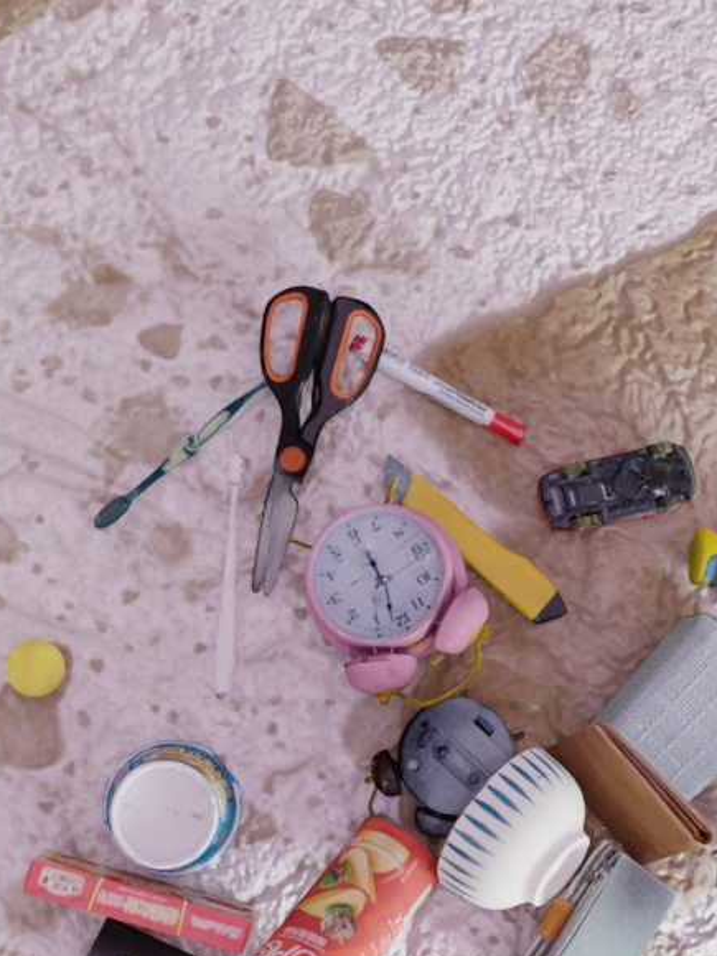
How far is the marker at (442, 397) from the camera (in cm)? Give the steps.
Edge pixels: (379, 358), (524, 438)
Physical size parallel to the image plane ~ 12.3 cm
Size in pixels = sqrt((524 - 379)**2 + (438 - 358)**2) = 166 px
Focal length ~ 1510 px
Distance = focal length * physical size / size in pixels = 1510 * 12.3 / 166 = 111.9 cm
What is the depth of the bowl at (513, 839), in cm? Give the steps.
Edge pixels: (569, 773), (468, 902)
Physical size parallel to the image plane ~ 11.3 cm
Size in pixels = sqrt((569 - 468)**2 + (902 - 773)**2) = 164 px
Distance = focal length * physical size / size in pixels = 1510 * 11.3 / 164 = 104.0 cm
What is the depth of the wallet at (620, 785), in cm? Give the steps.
Edge pixels: (568, 735), (686, 853)
Physical size parallel to the image plane ~ 11.7 cm
Size in pixels = sqrt((686 - 568)**2 + (853 - 735)**2) = 167 px
Distance = focal length * physical size / size in pixels = 1510 * 11.7 / 167 = 105.8 cm
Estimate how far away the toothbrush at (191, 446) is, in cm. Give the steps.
Edge pixels: (94, 527), (262, 383)
Physical size parallel to the image plane ~ 16.1 cm
Size in pixels = sqrt((262 - 94)**2 + (527 - 383)**2) = 221 px
Distance = focal length * physical size / size in pixels = 1510 * 16.1 / 221 = 110.0 cm
